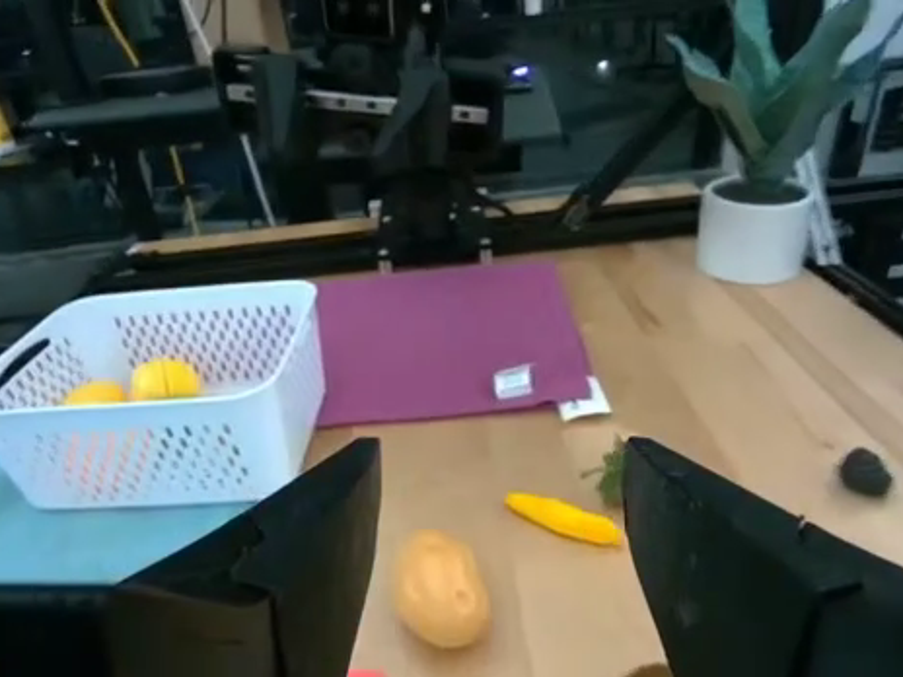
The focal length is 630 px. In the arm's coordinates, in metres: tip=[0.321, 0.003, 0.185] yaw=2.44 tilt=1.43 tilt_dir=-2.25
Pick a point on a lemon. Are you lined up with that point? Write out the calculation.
Lemon: at (166, 378)
Where the gripper would land if it went straight down: below the image
Gap right in the image: about -0.217 m
Gap up in the image: about 0.281 m
Image right, in the arm's axes = (cos(yaw), sin(yaw)) = (cos(2.44), sin(2.44)) = (-0.764, 0.645)
Image up, in the arm's axes = (-sin(yaw), cos(yaw)) = (-0.645, -0.764)
Move = gap right * image right + gap up * image up = -0.217 * (-0.764, 0.645) + 0.281 * (-0.645, -0.764) = (-0.015, -0.355) m
Target = tip + move = (0.321, 0.003) + (-0.015, -0.355) = (0.306, -0.352) m
Length of the move = sqrt((-0.015)^2 + (-0.355)^2) = 0.355 m
Lined up (within 0.02 m)? 0.355 >= 0.02, so no
